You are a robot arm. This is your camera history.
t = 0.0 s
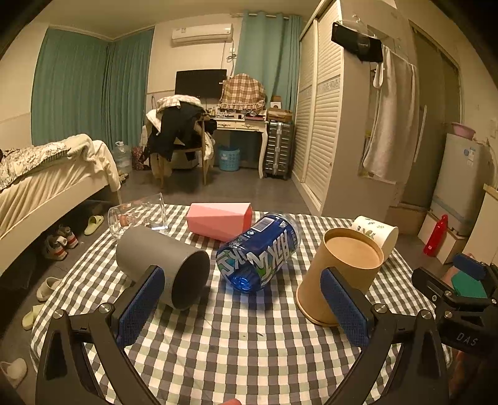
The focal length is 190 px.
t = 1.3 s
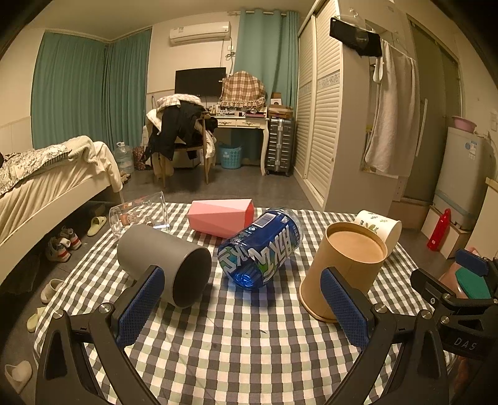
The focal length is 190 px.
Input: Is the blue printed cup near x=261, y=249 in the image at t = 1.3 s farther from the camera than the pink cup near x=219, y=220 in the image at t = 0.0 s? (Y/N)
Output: N.
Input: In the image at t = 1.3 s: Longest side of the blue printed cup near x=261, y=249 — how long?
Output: About 4.6in.
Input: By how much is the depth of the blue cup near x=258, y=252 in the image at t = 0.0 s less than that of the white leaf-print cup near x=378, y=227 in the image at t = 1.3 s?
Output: 2.6in.
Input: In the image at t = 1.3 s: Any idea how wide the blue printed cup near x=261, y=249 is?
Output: About 2.4in.
